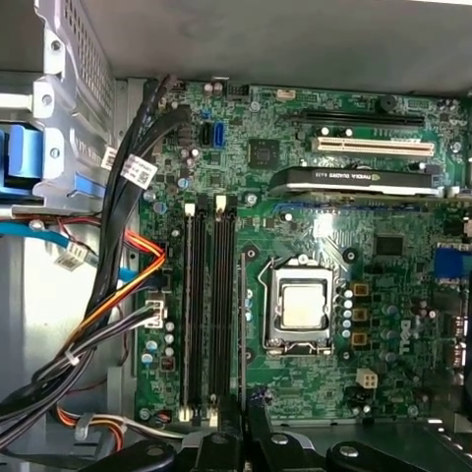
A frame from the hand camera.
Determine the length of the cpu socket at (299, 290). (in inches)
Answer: 2.8 in
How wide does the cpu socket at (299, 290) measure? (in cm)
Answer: 4.9 cm
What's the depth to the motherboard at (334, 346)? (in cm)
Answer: 29.0 cm
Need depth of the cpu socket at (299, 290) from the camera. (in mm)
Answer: 280 mm
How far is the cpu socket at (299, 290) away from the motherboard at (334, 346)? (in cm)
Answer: 5.3 cm
